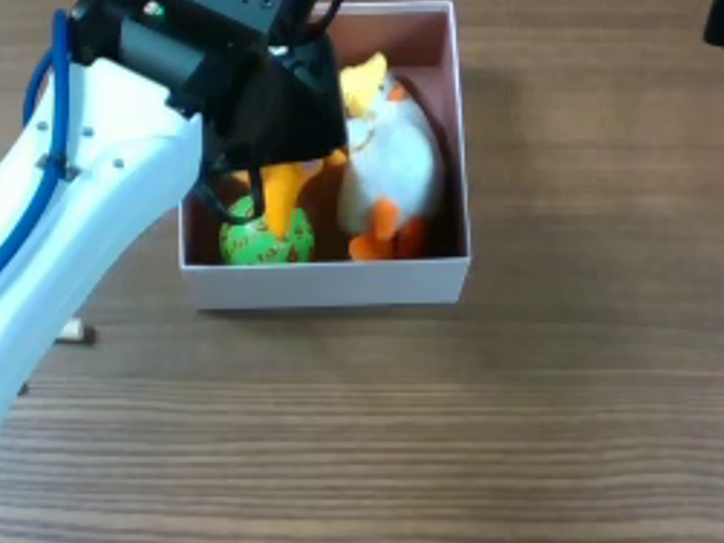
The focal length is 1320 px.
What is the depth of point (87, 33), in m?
0.542
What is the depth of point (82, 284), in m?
0.512
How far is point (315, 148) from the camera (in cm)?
72.5
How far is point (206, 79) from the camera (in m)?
0.536
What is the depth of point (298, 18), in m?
0.633
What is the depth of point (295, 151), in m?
0.727
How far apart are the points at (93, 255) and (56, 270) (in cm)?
2.8
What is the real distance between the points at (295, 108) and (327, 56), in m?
0.037
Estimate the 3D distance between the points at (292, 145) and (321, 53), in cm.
5.3
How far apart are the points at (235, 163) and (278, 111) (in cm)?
6.8
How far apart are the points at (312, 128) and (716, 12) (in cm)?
22.0
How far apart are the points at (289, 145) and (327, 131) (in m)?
0.022
